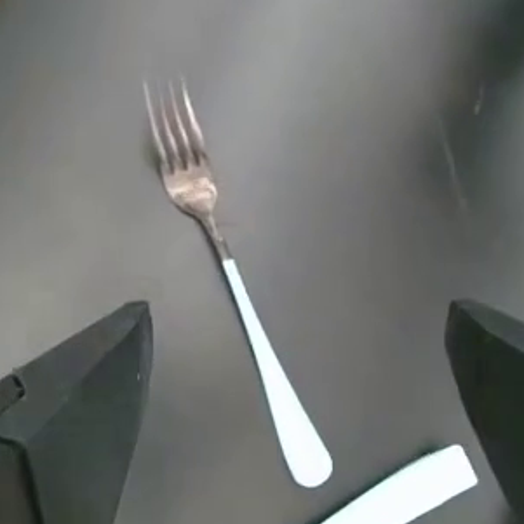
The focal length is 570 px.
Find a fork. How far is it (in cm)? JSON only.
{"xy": [176, 133], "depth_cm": 25.9}
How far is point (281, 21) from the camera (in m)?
0.28
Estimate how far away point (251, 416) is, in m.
0.24
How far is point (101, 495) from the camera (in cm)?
8.0
